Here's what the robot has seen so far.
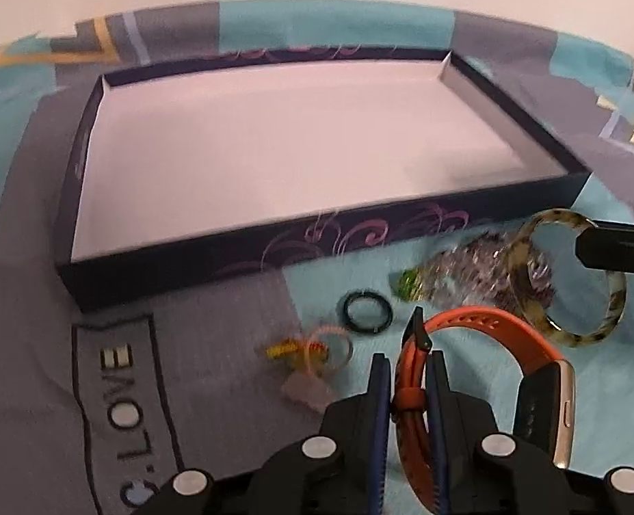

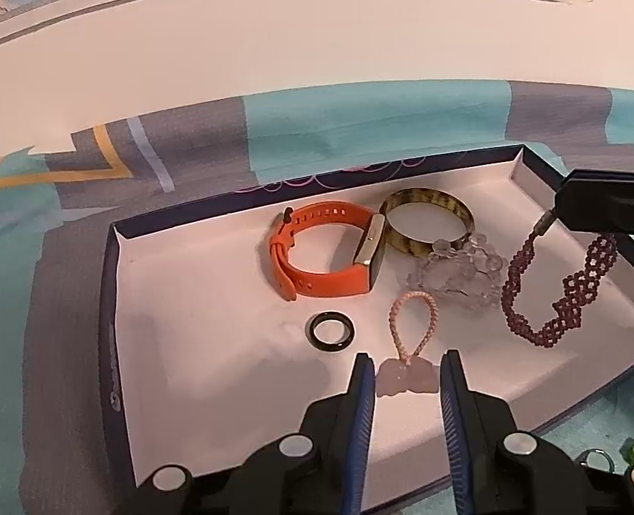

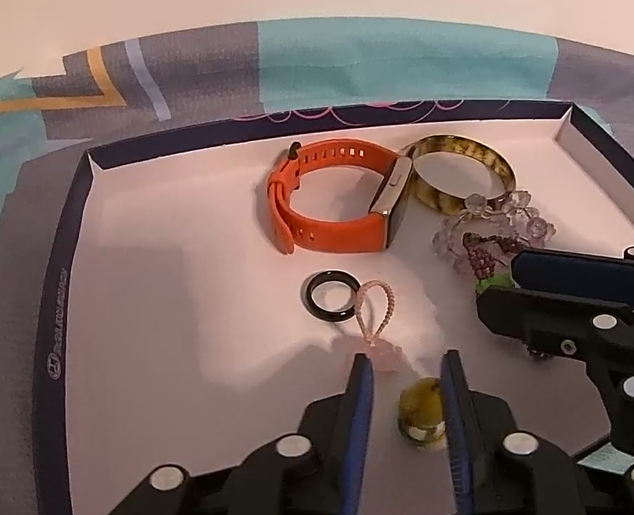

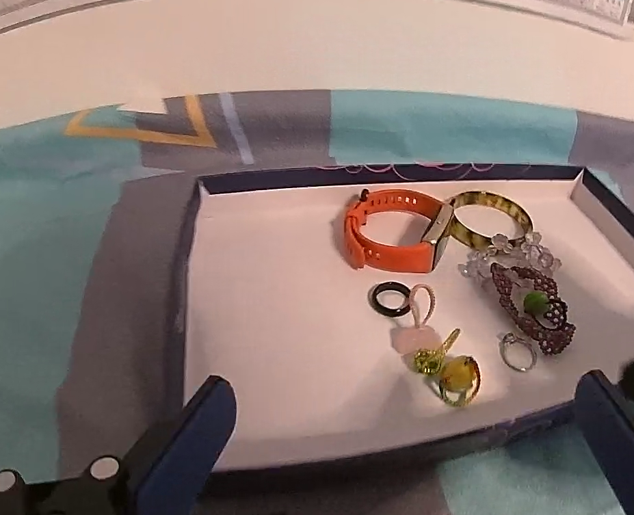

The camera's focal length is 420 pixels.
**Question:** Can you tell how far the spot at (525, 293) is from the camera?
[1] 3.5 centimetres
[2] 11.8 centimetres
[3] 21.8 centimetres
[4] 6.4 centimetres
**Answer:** 3

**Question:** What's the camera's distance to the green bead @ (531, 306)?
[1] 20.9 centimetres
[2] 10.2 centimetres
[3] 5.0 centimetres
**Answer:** 1

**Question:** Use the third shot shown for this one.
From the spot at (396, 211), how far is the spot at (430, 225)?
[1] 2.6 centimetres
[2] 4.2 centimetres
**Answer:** 1

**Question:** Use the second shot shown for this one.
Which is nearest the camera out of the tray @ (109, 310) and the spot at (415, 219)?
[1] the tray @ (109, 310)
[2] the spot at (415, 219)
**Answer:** 1

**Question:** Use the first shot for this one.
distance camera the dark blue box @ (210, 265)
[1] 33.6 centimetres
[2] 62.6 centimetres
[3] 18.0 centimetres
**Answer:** 3

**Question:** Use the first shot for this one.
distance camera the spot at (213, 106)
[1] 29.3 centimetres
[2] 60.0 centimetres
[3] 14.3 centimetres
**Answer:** 1

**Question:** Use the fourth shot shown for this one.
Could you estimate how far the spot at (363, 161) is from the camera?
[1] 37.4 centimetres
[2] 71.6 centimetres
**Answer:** 1

